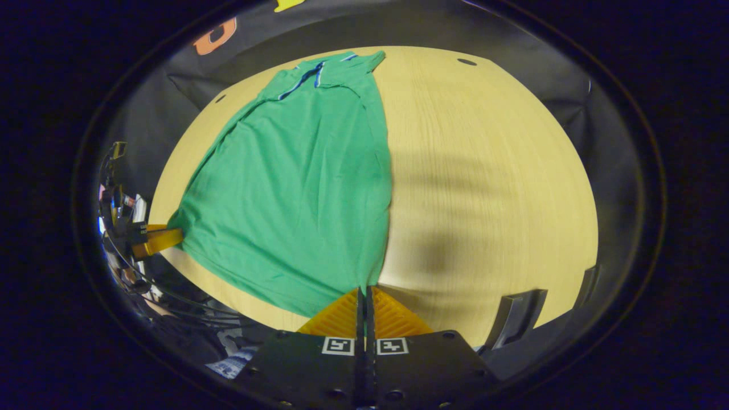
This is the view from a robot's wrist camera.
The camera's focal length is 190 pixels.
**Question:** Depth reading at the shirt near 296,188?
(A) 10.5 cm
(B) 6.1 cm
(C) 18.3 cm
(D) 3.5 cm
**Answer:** C

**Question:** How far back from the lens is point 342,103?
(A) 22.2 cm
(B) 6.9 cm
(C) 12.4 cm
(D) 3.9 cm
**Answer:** A

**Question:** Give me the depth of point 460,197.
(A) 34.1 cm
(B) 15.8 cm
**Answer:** B

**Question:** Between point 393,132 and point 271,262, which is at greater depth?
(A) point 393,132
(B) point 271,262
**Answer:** A

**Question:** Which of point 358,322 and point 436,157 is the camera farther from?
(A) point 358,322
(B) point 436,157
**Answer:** B

